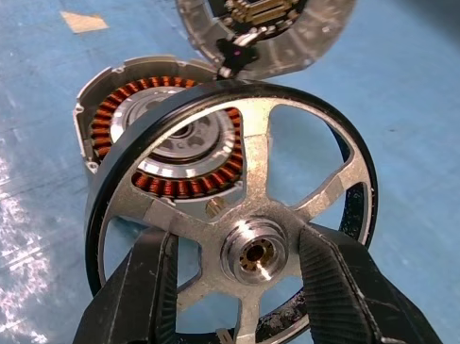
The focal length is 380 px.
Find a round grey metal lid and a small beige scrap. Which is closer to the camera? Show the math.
Round grey metal lid: pixel (302, 4), depth ≈ 16.5 cm
Small beige scrap: pixel (80, 23), depth ≈ 25.8 cm
Compare the depths: 16.5 < 25.8
Closer: round grey metal lid
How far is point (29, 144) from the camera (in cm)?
18.8
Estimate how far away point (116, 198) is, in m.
0.085
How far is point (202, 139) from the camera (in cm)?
17.3
